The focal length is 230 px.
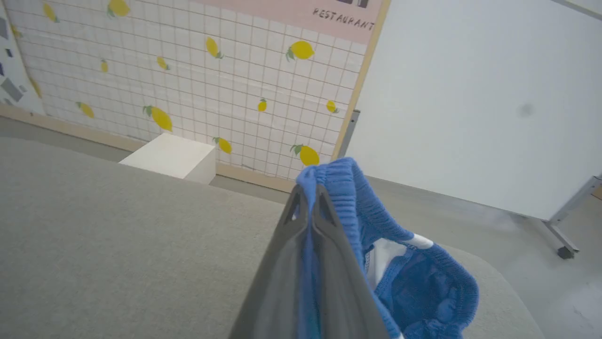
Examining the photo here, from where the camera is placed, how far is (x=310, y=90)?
2.462 ft

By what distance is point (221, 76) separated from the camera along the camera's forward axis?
2.526 ft

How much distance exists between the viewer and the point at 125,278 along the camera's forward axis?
0.255 metres

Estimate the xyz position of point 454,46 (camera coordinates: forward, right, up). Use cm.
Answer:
(74.8, 50.3, 39.8)

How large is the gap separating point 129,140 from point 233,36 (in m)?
0.648

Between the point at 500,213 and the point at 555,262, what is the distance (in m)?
0.294

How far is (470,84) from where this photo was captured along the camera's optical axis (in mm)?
800

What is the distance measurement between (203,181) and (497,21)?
3.676 feet

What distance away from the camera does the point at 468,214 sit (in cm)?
112.6

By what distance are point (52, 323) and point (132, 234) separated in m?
0.116

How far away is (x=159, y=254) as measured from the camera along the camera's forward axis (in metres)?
0.288

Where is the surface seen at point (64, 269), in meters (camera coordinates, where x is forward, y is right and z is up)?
(0.247, -0.264, -0.113)

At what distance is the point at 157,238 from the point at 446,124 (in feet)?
3.231

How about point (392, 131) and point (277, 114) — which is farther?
point (392, 131)

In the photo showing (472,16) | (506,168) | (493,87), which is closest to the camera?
(472,16)

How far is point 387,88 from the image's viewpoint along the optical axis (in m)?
0.851

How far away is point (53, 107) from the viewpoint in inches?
36.98

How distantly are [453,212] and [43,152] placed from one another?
56.39 inches

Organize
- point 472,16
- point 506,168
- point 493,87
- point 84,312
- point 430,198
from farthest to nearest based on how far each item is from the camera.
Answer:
point 430,198 > point 506,168 > point 493,87 > point 472,16 > point 84,312

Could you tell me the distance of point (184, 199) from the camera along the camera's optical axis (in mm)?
381

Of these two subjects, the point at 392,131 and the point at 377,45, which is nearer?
the point at 377,45

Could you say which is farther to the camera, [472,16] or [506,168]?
[506,168]

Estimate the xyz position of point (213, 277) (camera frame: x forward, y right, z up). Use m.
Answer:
(0.279, -0.105, -0.132)
